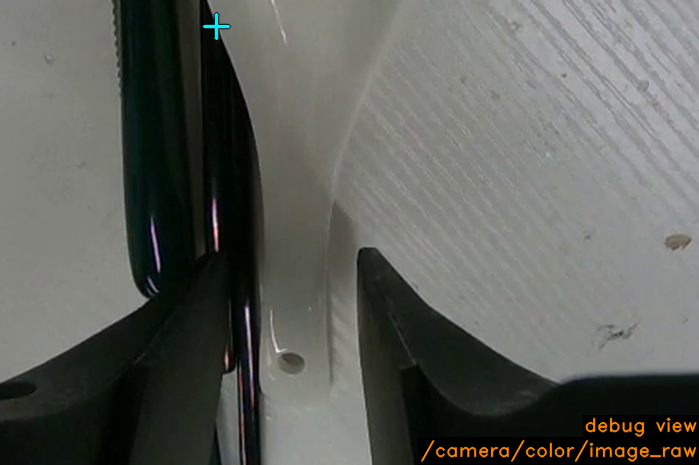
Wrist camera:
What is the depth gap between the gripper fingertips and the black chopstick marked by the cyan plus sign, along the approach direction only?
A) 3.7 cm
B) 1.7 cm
A)
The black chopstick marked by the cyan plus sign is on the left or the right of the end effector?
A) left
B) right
A)
